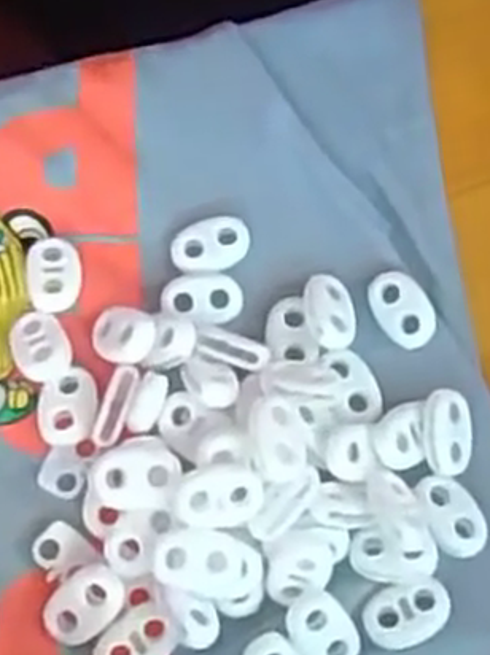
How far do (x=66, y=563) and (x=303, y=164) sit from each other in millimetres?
128

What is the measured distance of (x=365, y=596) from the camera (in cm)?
30.5

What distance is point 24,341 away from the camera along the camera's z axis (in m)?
0.320

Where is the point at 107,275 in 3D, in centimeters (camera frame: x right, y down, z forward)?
(-3.9, -1.5, 33.0)

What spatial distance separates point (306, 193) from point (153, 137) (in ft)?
0.161

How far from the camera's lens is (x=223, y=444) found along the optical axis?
0.300 metres

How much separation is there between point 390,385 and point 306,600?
0.061 m

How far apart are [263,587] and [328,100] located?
5.54 inches

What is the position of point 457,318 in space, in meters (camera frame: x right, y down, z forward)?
(0.060, -0.003, 0.323)

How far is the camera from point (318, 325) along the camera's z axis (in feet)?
1.037

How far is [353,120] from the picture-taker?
0.340 metres

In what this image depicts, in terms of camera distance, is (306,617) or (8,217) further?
(8,217)

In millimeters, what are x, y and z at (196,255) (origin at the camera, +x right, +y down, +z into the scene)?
(-14, -21, 328)

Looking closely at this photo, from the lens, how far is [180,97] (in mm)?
344

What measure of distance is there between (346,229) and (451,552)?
93 mm

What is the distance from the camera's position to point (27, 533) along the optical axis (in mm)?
314

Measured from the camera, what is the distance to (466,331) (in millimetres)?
323

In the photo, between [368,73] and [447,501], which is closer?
[447,501]

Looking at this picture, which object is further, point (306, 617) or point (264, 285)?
point (264, 285)

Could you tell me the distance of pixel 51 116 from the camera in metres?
0.341

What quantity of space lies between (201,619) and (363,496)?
51 mm
